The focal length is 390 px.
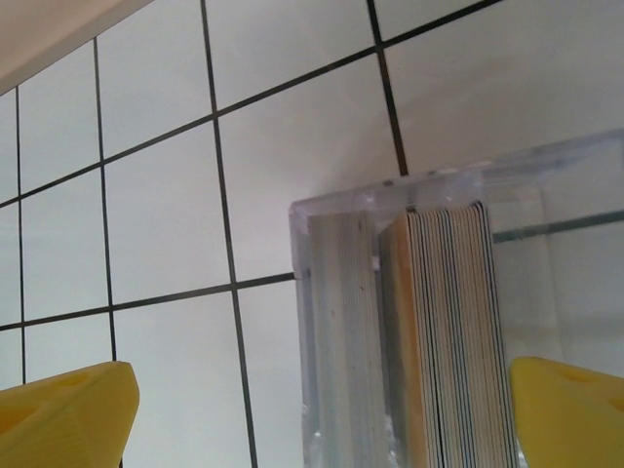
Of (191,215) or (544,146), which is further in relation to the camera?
(191,215)

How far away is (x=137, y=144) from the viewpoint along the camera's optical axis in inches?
9.87

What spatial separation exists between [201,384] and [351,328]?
133 mm

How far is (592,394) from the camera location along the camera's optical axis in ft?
0.228

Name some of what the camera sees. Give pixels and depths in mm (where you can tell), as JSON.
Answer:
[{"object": "clear plastic rack", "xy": [326, 219]}, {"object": "credit cards", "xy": [448, 331], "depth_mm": 106}]

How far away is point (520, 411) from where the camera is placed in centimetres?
8.7

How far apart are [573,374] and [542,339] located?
7.6cm

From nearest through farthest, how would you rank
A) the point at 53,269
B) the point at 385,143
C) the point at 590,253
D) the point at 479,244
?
the point at 479,244, the point at 590,253, the point at 385,143, the point at 53,269

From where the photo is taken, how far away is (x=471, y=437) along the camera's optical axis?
0.101 metres

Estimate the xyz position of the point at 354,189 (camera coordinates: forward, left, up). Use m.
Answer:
(0.181, -0.020, 0.023)

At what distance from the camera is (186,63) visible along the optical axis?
23.7 centimetres

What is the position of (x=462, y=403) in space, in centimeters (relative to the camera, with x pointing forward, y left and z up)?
(10.2, -4.0, -4.4)

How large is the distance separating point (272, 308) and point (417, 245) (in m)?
0.106

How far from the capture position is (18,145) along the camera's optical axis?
31.3 centimetres

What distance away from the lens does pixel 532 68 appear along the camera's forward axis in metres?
0.154

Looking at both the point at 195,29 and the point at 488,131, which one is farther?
the point at 195,29

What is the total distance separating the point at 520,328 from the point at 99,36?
0.323 meters

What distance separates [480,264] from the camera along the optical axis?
10.6 cm
